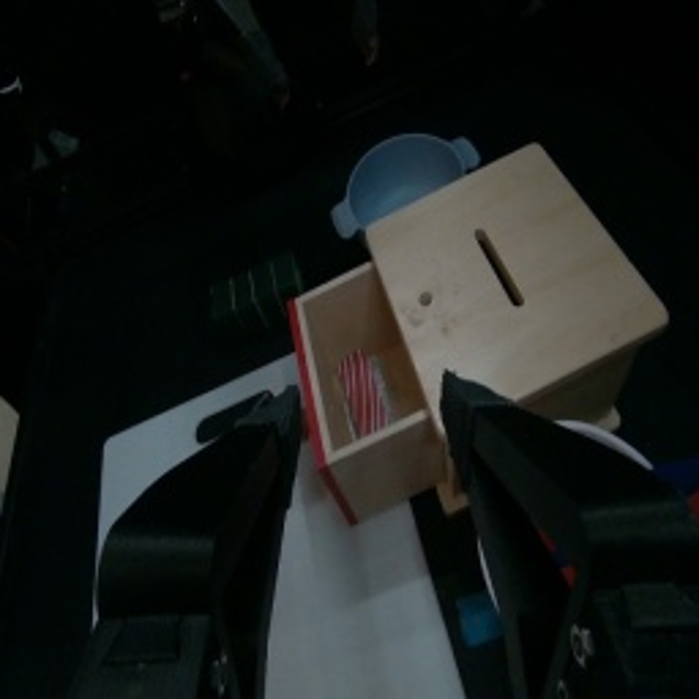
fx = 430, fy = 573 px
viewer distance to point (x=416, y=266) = 317 mm
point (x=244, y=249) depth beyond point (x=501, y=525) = 432 mm
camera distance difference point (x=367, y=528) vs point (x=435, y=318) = 47 mm
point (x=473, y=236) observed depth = 318 mm
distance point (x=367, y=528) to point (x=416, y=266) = 158 mm
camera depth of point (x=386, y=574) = 319 mm
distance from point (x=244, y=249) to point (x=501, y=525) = 483 mm
